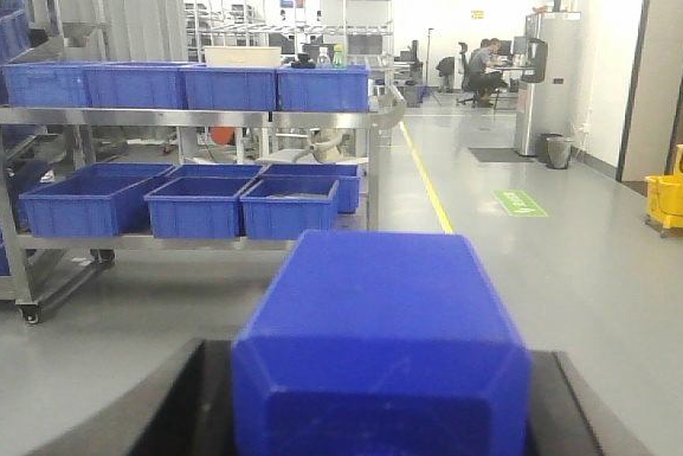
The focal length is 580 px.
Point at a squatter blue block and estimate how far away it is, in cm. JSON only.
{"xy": [381, 360], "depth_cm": 7.9}
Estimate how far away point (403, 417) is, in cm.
7.6
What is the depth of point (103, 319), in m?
2.40
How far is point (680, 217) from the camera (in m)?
3.26
